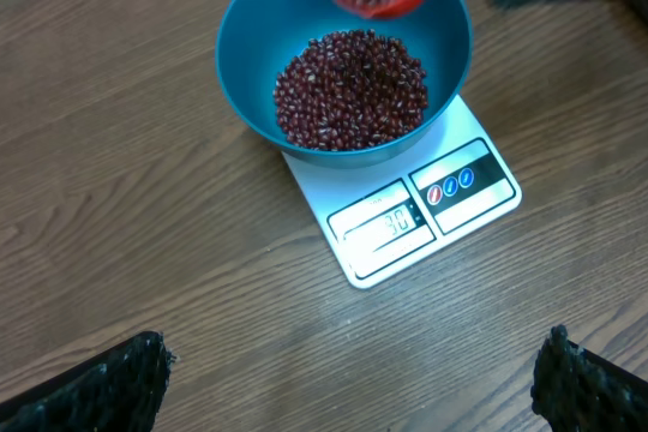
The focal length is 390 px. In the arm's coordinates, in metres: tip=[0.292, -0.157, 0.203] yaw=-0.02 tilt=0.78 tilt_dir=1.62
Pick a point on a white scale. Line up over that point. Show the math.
White scale: at (397, 208)
Going straight down, the gripper lands at: (373, 348)
Offset right in the picture ~ 0.020 m
Offset up in the picture ~ 0.103 m
Picture right, in the arm's axes = (cos(yaw), sin(yaw)) = (cos(-0.02), sin(-0.02)) = (1.000, -0.020)
Picture up, in the arm's axes = (-sin(yaw), cos(yaw)) = (0.020, 1.000)
Move = offset right * picture right + offset up * picture up = 0.020 * (1.000, -0.020) + 0.103 * (0.020, 1.000) = (0.022, 0.103) m
Target = tip + move = (0.292, -0.157) + (0.022, 0.103) = (0.314, -0.054) m
Distance to move = sqrt(0.022**2 + 0.103**2) = 0.105 m
Lined up before moving (within 0.02 m)? 0.105 >= 0.02, so no
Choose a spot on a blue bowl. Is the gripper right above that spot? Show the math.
Blue bowl: at (269, 28)
Going straight down, the gripper lands at: (373, 348)
Offset right in the picture ~ -0.077 m
Offset up in the picture ~ 0.231 m
Picture right, in the arm's axes = (cos(yaw), sin(yaw)) = (cos(-0.02), sin(-0.02)) = (1.000, -0.020)
Picture up, in the arm's axes = (-sin(yaw), cos(yaw)) = (0.020, 1.000)
Move = offset right * picture right + offset up * picture up = -0.077 * (1.000, -0.020) + 0.231 * (0.020, 1.000) = (-0.072, 0.233) m
Target = tip + move = (0.292, -0.157) + (-0.072, 0.233) = (0.220, 0.076) m
Distance to move = sqrt((-0.072)**2 + 0.233**2) = 0.244 m
Lined up (within 0.02 m)? 0.244 >= 0.02, so no
